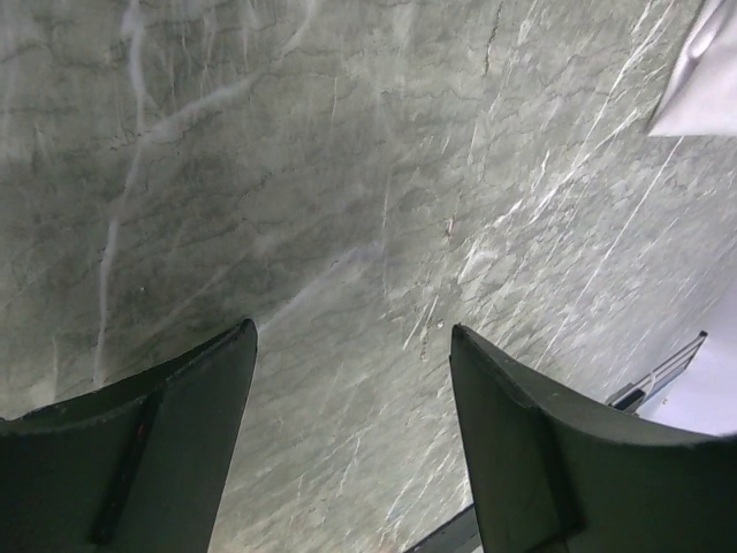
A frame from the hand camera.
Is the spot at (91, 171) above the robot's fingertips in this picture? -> yes
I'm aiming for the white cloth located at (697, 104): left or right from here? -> right
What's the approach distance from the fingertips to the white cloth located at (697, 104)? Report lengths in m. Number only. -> 0.168
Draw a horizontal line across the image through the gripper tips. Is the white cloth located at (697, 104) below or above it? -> above
